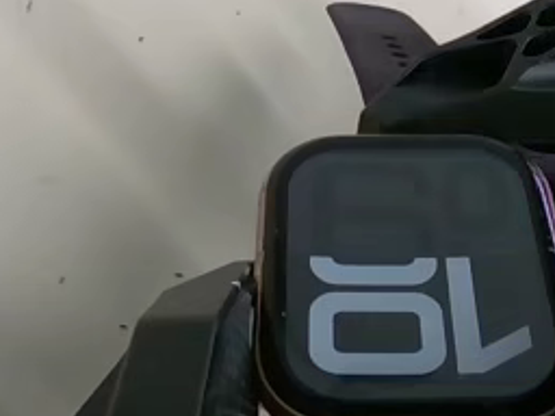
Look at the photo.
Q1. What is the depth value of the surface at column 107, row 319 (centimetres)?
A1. 15.3 centimetres.

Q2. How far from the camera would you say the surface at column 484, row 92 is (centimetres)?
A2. 10.8 centimetres.

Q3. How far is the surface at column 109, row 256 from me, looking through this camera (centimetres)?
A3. 16.0 centimetres.

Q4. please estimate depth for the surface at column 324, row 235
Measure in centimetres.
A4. 9.6 centimetres.

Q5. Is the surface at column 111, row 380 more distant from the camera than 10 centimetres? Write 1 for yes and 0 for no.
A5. 0

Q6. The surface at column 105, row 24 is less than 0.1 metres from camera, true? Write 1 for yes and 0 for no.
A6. 0

